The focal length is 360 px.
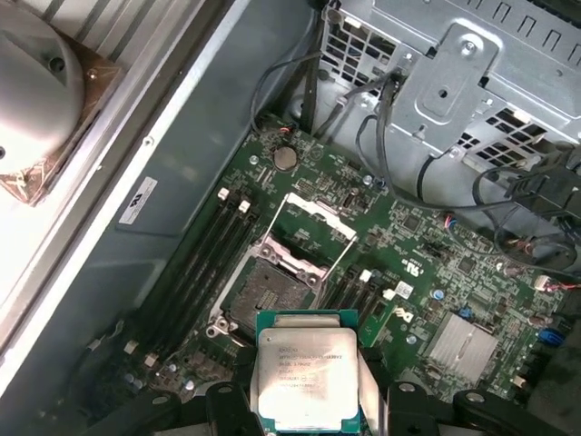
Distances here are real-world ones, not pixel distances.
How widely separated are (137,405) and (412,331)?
0.257m

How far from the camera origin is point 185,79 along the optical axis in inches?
6.66

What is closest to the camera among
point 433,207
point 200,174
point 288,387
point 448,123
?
point 288,387

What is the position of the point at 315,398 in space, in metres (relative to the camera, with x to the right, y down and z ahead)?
(0.011, 0.074, 0.151)

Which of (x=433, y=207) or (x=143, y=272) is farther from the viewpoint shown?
(x=433, y=207)

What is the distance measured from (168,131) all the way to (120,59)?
240 mm

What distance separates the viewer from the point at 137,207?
209 millimetres

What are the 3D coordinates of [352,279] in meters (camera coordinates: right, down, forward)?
(0.054, 0.048, 0.302)

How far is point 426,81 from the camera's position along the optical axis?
236 millimetres

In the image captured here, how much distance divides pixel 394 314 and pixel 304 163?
0.495 feet

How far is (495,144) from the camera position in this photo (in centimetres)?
29.0

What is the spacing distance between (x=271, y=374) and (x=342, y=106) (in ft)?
0.839

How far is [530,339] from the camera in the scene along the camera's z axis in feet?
0.990

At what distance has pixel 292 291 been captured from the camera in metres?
0.305

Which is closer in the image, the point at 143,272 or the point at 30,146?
the point at 143,272

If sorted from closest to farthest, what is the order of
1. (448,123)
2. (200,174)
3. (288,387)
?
(288,387) → (448,123) → (200,174)

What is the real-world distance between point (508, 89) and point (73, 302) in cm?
30.3

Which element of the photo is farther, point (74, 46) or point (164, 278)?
point (74, 46)

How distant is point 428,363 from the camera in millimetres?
301

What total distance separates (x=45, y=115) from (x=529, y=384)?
1.536 feet

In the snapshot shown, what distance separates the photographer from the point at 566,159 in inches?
9.41

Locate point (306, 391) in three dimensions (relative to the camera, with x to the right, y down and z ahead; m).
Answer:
(0.008, 0.071, 0.151)

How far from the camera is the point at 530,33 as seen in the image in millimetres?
237
